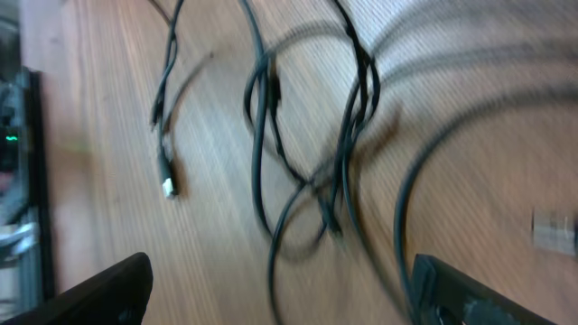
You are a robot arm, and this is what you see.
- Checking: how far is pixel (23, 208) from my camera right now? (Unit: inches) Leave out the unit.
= 13.9
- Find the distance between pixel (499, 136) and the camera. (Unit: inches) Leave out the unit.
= 5.4
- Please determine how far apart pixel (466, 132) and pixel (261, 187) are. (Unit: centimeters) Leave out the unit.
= 12.6
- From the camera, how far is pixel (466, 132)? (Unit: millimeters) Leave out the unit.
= 145
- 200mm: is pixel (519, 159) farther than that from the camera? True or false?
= False.
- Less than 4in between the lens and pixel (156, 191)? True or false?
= False.
